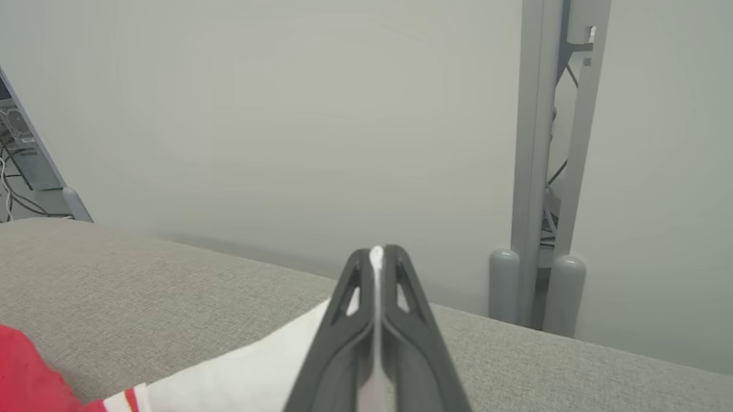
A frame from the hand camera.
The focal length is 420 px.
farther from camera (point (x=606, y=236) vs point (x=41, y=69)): point (x=41, y=69)
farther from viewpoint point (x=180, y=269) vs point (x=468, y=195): point (x=468, y=195)
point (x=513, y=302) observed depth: 53.4 centimeters
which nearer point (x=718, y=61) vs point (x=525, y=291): point (x=718, y=61)
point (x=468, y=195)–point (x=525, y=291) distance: 14.8 centimeters
